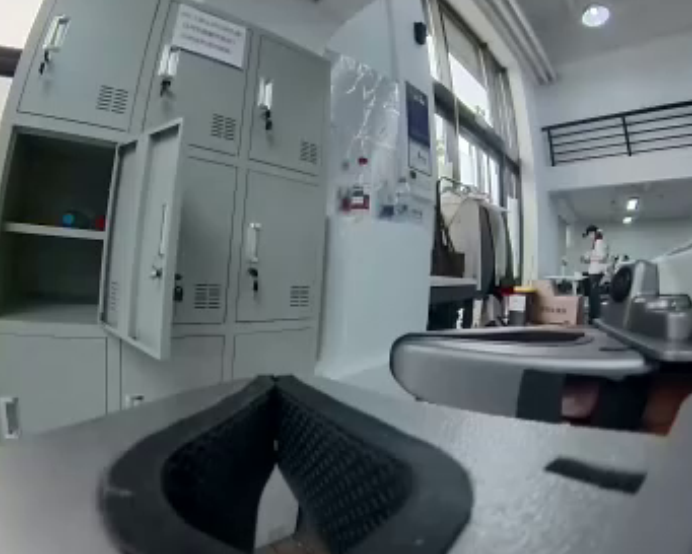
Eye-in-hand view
How far is the surface at [311, 177] away from the white notice at [212, 31] (cm)? Reply in plain English.
Answer: Taking depth into account, the surface at [311, 177] and the white notice at [212, 31] are 52.7 centimeters apart.
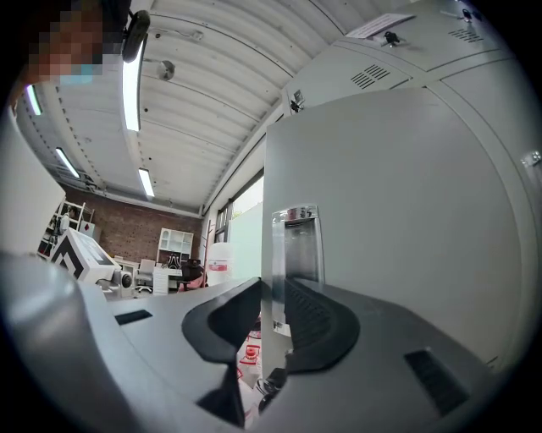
How far is the surface at [230, 252] away from the metal latch plate at [295, 245] (cm)? Reply in plain English.
Answer: Taking depth into account, the surface at [230, 252] and the metal latch plate at [295, 245] are 123.6 centimeters apart.
